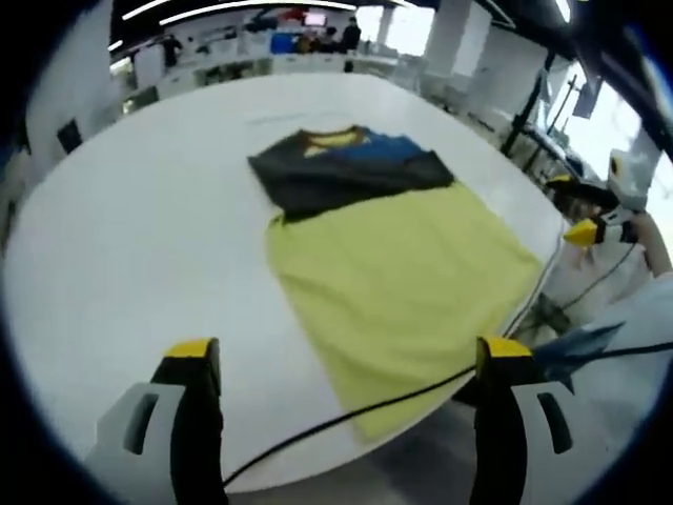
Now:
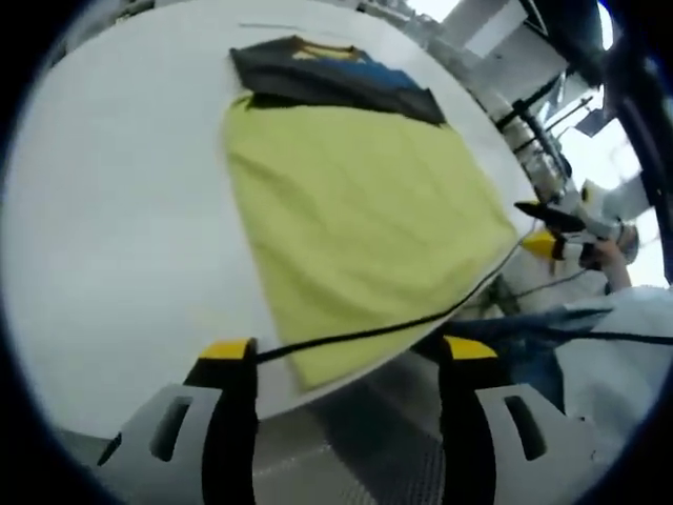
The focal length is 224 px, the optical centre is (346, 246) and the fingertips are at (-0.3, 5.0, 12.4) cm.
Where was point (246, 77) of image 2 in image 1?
[273, 192]
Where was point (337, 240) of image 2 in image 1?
[374, 327]
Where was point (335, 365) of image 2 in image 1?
[390, 420]
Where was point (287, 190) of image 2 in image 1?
[331, 298]
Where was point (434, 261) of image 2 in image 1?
[461, 324]
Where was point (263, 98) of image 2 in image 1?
[293, 214]
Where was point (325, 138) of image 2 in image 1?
[353, 241]
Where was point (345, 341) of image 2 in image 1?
[396, 402]
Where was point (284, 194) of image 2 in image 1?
[329, 301]
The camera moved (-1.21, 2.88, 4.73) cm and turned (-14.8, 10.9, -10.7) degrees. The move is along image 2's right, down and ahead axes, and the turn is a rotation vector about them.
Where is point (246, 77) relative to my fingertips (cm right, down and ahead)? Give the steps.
Same point in image 1: (273, 192)
Lens distortion: too large to triangulate
Estimated depth ≈ 17.4 cm
Right of the camera ≈ -10.9 cm
Down from the camera ≈ -18.5 cm
From the fingertips = (right, down, depth) − fingertips = (-10.9, -18.5, 17.4) − (-0.3, 5.0, 12.4) = (-10.6, -23.5, 5.0) cm
Between the fingers? no
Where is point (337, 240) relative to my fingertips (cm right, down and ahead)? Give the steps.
Same point in image 1: (374, 327)
Lens distortion: too large to triangulate
Estimated depth ≈ 16.1 cm
Right of the camera = (x − centre x) × depth / focal length = (337 − 346) × 16.1 / 224 = -0.6 cm
Down from the camera = (y − centre y) × depth / focal length = (240 − 246) × 16.1 / 224 = -0.4 cm
From the fingertips = (right, down, depth) − fingertips = (-0.6, -0.4, 16.1) − (-0.3, 5.0, 12.4) = (-0.3, -5.4, 3.7) cm
Between the fingers? no
